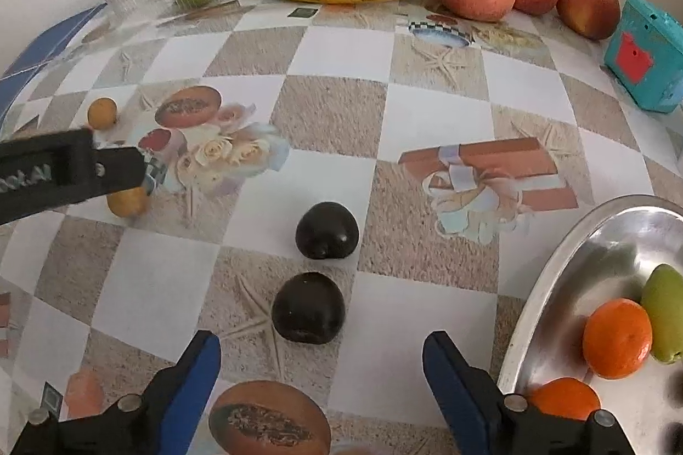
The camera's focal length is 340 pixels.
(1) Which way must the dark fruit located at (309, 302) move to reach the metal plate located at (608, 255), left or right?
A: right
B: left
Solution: A
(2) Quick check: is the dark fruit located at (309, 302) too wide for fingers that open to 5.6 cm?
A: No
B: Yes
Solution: A
